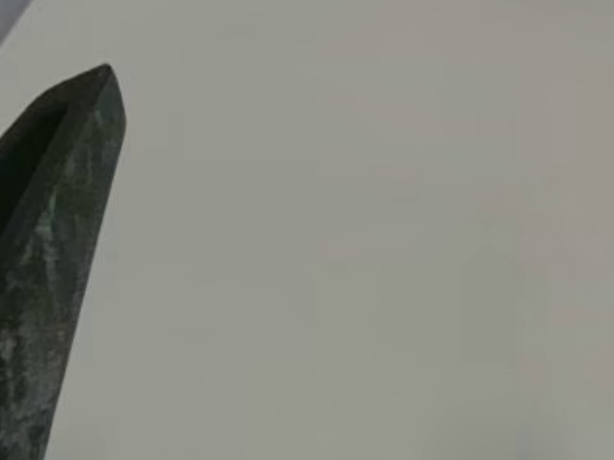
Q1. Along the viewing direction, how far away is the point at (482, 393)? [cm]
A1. 24.3 cm

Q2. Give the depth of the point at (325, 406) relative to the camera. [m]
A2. 0.252 m

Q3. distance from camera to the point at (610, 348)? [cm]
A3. 24.3 cm

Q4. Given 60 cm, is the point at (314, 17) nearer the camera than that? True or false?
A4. True

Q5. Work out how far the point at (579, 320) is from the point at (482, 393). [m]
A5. 0.032 m

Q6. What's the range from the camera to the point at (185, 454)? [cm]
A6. 25.3 cm

